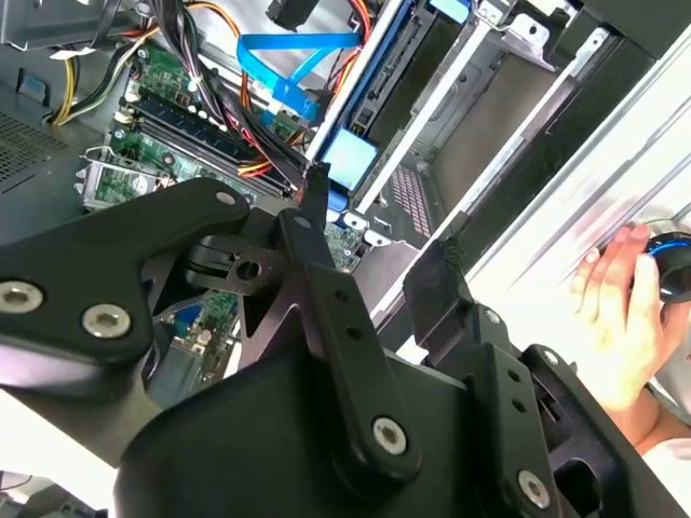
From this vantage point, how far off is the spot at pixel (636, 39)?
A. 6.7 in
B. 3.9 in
A

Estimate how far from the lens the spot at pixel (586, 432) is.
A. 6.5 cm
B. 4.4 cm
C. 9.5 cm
C

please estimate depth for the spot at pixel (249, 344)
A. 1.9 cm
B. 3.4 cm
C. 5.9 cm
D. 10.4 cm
D

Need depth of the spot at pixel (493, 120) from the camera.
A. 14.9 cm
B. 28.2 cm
B

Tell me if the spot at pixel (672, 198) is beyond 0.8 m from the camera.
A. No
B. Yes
A

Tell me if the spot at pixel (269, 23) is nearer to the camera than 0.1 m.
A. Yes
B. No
B

